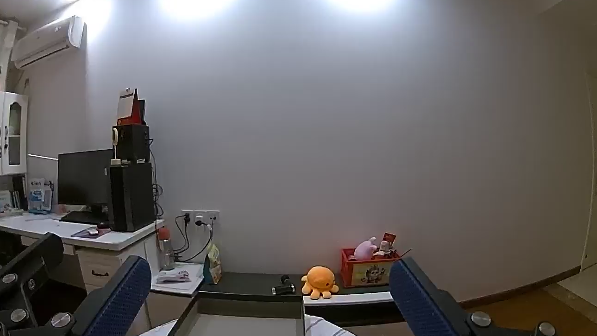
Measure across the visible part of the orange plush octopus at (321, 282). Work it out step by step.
Actual size ≈ 15.6 cm
Edge pixels: (304, 282), (335, 282)
Size in the image = 335 - 304 = 31 px
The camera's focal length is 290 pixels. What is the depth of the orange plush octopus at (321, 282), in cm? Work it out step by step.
Distance from the camera = focal length × actual size / size in the image = 290 × 15.6 / 31 = 145.9 cm
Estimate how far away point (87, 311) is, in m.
0.078
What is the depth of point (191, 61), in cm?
162.8
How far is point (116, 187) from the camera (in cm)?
136.7
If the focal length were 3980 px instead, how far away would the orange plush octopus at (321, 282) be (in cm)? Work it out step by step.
Distance from the camera = focal length × actual size / size in the image = 3980 × 15.6 / 31 = 2002.8 cm
